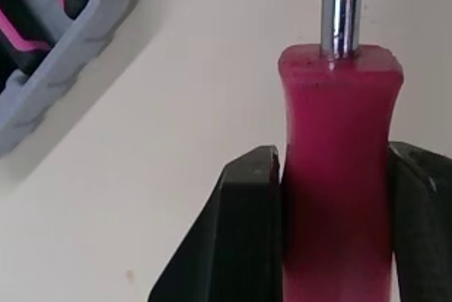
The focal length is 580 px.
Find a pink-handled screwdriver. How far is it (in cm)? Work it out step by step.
Position in the image: (341, 83)
Endpoints: (287, 106), (392, 106)
Size in pixels = 392 - 287 = 105 px
Physical size ≈ 1.6 cm
Distance from the camera = focal length * physical size / size in pixels = 580 * 1.6 / 105 = 8.8 cm
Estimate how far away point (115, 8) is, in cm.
18.6
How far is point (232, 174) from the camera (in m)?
0.083
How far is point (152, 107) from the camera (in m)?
0.199
